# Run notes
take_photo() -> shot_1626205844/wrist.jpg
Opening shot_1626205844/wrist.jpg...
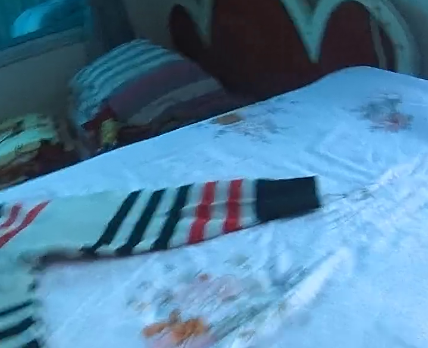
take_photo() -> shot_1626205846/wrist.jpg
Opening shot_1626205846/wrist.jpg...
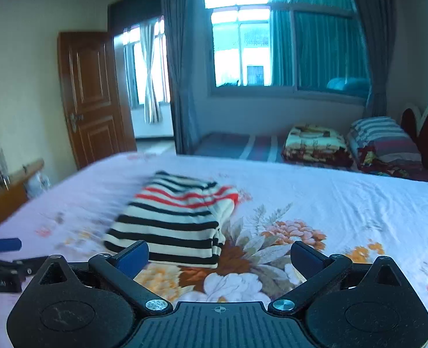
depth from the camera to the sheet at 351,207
The sheet at 351,207 sits about 0.43 m away.
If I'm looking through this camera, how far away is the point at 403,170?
Roughly 1.08 m.
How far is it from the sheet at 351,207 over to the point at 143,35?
Approximately 4.31 m.
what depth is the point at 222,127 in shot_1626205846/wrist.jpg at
2.14 m, roughly.
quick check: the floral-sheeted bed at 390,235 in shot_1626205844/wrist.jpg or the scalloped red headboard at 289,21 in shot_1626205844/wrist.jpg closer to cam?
That would be the floral-sheeted bed.
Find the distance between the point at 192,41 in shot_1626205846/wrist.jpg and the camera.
It's 1.82 m away.
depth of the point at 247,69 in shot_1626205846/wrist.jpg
It's 2.03 m away.
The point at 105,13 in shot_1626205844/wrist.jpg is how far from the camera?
I'd say 2.03 m.
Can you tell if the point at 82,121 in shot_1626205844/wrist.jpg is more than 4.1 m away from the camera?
no
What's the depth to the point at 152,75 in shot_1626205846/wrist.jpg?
The depth is 3.68 m.
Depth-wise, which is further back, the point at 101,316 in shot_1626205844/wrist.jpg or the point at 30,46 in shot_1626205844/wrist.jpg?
The point at 30,46 in shot_1626205844/wrist.jpg, it's more distant.
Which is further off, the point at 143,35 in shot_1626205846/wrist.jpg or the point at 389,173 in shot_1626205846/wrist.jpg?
The point at 143,35 in shot_1626205846/wrist.jpg.
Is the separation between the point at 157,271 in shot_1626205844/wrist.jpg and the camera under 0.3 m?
no
